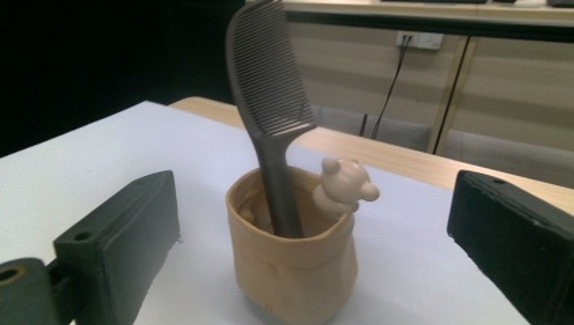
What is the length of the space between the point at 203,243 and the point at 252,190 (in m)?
0.081

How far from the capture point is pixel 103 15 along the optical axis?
0.995 meters

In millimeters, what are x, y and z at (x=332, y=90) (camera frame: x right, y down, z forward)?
(234, -367, 1501)

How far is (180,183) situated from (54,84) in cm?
82.9

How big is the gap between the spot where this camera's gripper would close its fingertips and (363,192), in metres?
0.056

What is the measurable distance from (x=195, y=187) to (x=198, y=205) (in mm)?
29

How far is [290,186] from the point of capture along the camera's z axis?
7.50 inches

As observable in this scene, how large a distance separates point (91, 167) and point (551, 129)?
1.467 m

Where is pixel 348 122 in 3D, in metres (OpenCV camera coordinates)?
(0.357, -0.227, 1.693)

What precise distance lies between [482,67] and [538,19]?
0.317 meters

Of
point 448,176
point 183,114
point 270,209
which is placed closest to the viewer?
point 270,209

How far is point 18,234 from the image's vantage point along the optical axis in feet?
0.845

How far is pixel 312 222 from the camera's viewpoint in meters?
0.197

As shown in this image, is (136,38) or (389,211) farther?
(136,38)

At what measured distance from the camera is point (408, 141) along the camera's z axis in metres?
1.595

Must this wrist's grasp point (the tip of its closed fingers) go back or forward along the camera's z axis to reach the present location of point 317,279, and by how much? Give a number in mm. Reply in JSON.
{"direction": "forward", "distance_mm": 49}

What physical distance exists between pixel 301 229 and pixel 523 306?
128mm

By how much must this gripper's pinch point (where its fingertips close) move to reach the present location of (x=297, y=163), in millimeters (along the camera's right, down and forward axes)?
(4, -5, 230)

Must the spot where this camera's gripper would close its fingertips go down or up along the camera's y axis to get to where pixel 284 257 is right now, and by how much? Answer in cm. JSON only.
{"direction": "down", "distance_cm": 4.4}

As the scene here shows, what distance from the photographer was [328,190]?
16.4 centimetres

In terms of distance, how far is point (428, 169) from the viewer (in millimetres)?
368

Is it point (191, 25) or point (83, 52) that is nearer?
point (83, 52)

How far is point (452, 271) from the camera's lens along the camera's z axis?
0.718ft

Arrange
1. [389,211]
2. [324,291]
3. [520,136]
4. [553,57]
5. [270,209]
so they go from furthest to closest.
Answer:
[520,136]
[553,57]
[389,211]
[270,209]
[324,291]

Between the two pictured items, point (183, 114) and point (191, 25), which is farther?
point (191, 25)

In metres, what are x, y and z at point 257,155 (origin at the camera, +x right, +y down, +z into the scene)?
(-0.019, -0.005, 0.196)

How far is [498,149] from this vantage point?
4.159 ft
